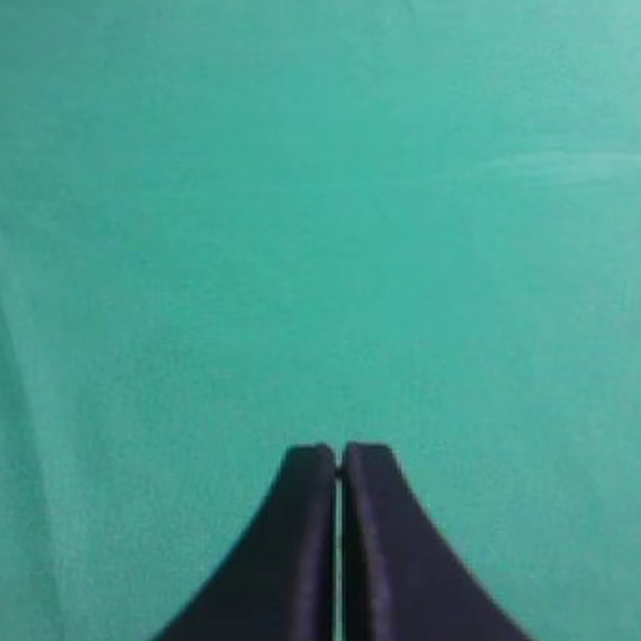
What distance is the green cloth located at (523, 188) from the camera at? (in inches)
14.8

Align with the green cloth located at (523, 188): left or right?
right

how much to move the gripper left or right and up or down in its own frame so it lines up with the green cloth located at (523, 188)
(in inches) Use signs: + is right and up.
[3.0, -1.1]

